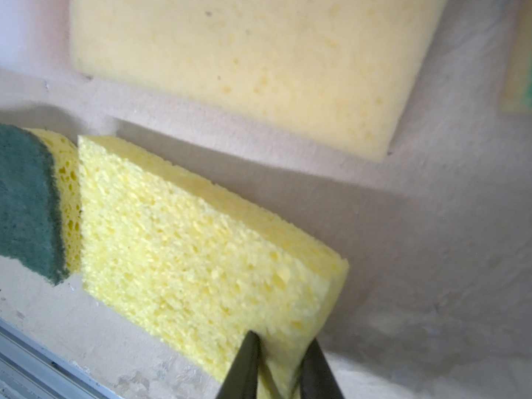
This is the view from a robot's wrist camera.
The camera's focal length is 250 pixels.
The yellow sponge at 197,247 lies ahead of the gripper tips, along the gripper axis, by 10 mm.
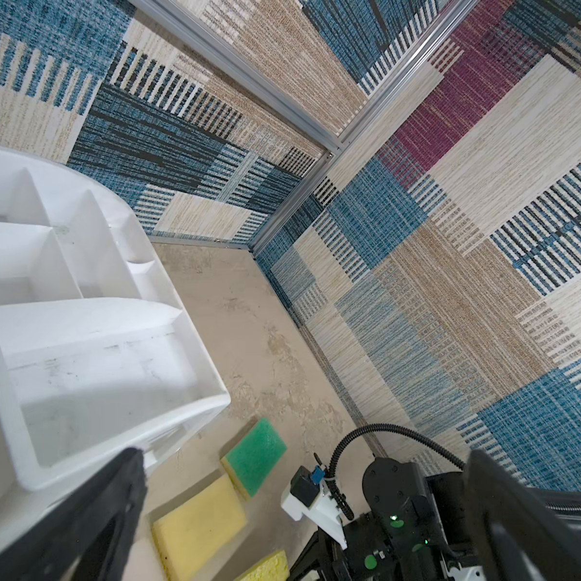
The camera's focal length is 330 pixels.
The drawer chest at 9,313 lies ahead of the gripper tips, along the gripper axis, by 90 mm.
